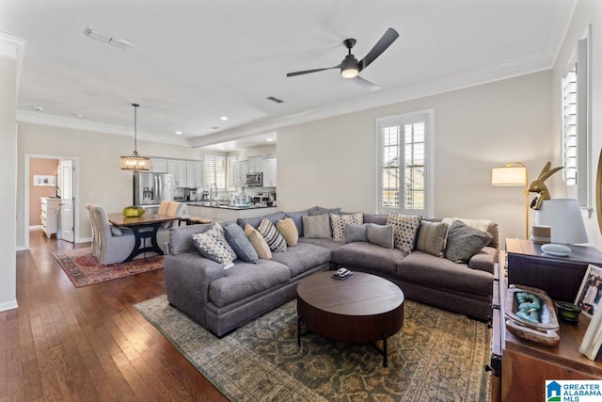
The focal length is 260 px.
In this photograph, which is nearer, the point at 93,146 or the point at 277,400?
the point at 277,400

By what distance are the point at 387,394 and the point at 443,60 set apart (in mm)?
3636

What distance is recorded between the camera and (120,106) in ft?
16.4

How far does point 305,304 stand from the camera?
212 centimetres

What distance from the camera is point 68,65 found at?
332 centimetres

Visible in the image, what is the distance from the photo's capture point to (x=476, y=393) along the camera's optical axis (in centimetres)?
170

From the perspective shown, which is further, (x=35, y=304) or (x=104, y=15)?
(x=35, y=304)

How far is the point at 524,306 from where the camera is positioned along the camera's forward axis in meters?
1.13

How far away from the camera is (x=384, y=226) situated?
3.75 m

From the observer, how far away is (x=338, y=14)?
7.73ft

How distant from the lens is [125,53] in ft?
9.95

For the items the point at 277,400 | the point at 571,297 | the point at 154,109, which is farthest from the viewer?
the point at 154,109

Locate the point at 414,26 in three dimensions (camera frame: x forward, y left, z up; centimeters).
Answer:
(258, -113, 173)

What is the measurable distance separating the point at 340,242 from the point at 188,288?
237 centimetres

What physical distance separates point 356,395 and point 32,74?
5446 millimetres

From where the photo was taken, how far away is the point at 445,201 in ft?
12.6

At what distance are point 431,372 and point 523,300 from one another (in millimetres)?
1065

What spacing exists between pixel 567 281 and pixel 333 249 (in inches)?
102

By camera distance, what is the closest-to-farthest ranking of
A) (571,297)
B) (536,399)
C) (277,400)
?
(536,399)
(571,297)
(277,400)

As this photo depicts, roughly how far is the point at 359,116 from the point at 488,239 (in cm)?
286

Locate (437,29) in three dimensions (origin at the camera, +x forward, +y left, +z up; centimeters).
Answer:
(262, -139, 174)

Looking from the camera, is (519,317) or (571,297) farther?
(571,297)

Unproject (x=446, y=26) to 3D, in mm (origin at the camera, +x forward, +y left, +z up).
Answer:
(2578, -1449, 1736)
